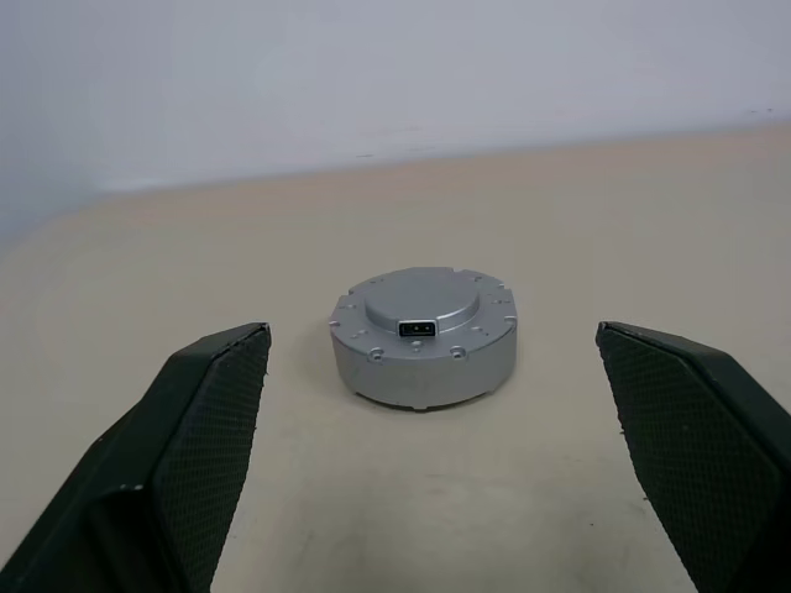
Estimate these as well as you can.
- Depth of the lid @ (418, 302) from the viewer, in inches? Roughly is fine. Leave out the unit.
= 9
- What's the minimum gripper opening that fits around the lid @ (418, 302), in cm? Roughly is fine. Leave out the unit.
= 8
